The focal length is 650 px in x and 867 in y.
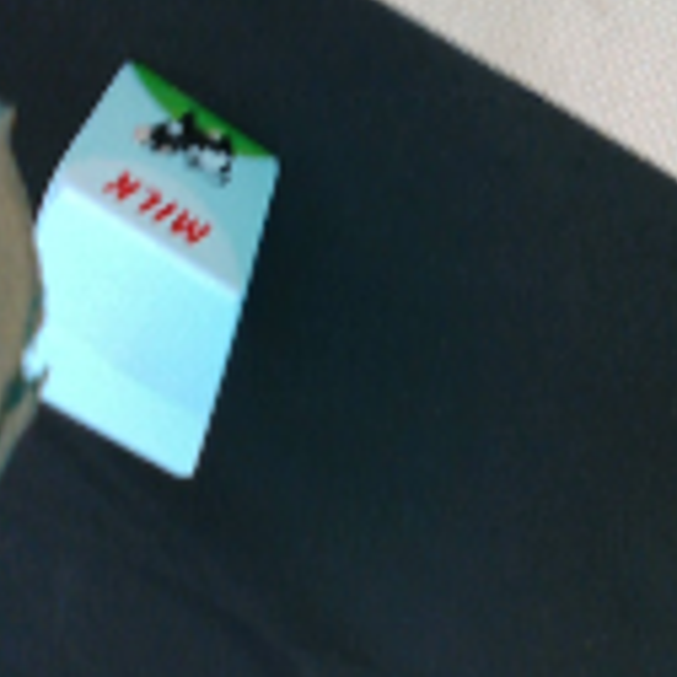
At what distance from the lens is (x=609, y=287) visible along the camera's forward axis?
0.230 meters

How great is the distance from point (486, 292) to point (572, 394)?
2.09 inches

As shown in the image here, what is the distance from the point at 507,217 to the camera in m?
0.215

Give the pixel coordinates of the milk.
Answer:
(153, 265)

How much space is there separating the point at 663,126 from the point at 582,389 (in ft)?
0.258

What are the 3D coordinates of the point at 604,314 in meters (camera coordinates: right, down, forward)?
(0.095, -0.006, 0.235)

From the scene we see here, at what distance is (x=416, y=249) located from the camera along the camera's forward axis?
0.711 ft

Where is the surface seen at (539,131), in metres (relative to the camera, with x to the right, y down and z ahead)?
(0.062, -0.048, 0.204)

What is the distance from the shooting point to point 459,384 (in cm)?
24.2

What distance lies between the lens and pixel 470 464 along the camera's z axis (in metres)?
0.262

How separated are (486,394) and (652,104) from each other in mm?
92

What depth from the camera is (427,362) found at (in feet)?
0.776

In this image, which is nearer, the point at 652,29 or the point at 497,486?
the point at 652,29

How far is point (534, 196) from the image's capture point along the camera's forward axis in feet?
0.698

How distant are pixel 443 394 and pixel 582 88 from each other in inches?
3.61

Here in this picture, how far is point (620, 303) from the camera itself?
234 millimetres
